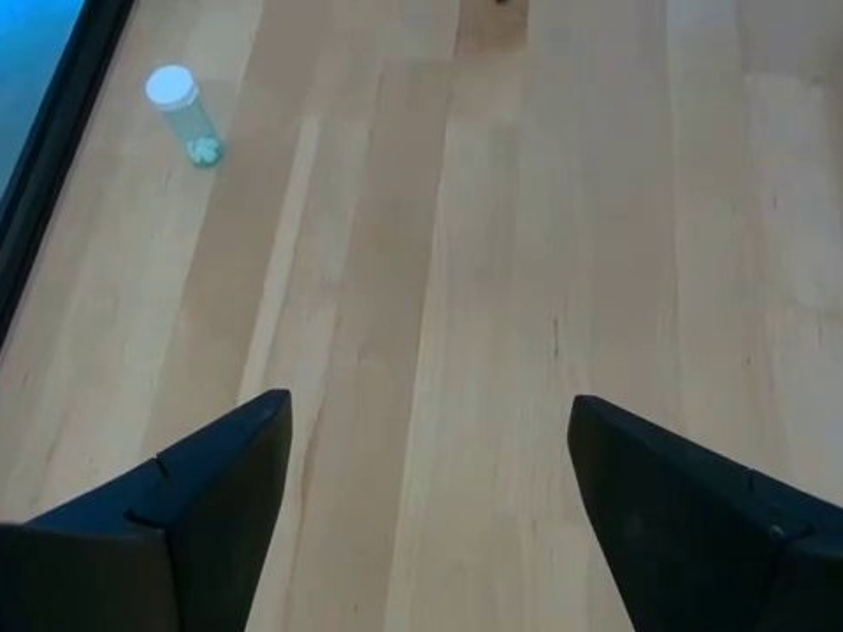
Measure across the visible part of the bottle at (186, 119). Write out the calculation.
Real size ~ 6.6 cm
Endpoints: (160, 67), (210, 166)
Size in pixels = sqrt((210 - 160)**2 + (166 - 67)**2) = 111 px
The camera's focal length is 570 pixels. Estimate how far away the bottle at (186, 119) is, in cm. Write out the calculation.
Distance = focal length * real size / size in pixels = 570 * 6.6 / 111 = 33.9 cm
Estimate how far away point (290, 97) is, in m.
0.383
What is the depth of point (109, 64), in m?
0.404
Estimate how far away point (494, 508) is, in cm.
28.5
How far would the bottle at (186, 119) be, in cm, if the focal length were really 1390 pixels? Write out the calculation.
Distance = focal length * real size / size in pixels = 1390 * 6.6 / 111 = 82.6 cm
